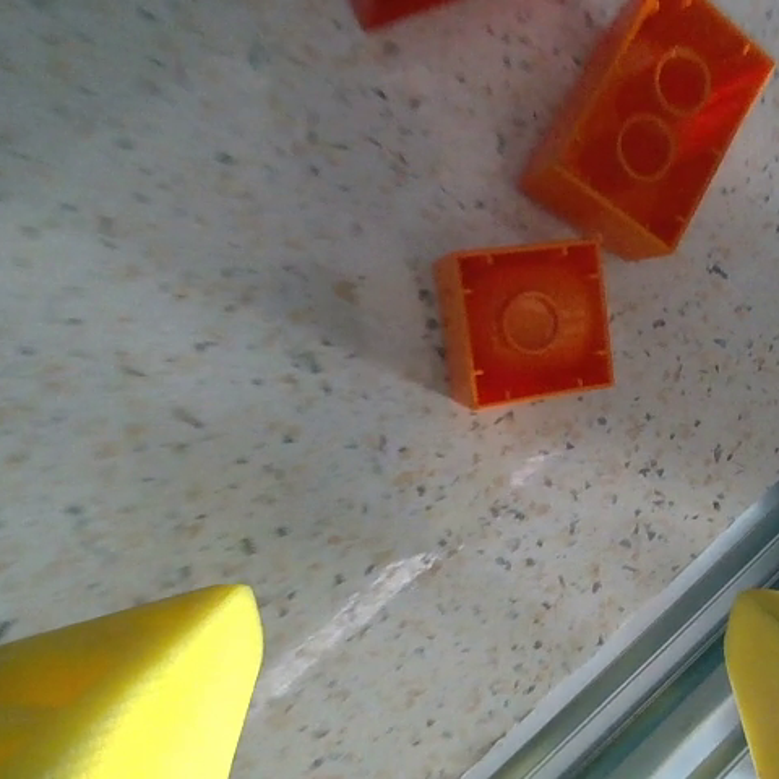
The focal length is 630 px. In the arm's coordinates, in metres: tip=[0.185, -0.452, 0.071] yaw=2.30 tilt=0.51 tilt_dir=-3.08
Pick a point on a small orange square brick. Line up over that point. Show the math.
Small orange square brick: pixel (521, 307)
Where the gripper would land: (416, 522)
Offset right in the picture ≈ 0.019 m
Offset up in the picture ≈ 0.048 m
Picture right, in the arm's axes = (cos(yaw), sin(yaw)) = (cos(2.30), sin(2.30)) = (-0.666, 0.746)
Picture up, in the arm's axes = (-sin(yaw), cos(yaw)) = (-0.746, -0.666)
Move = offset right × picture right + offset up × picture up = 0.019 × (-0.666, 0.746) + 0.048 × (-0.746, -0.666) = (-0.048, -0.018) m
New position = tip + move = (0.185, -0.452) + (-0.048, -0.018) = (0.137, -0.470) m
Length of the move = √((-0.048)² + (-0.018)²) = 0.051 m
Lined up already (within 0.02 m)? 0.051 ≥ 0.02, so no
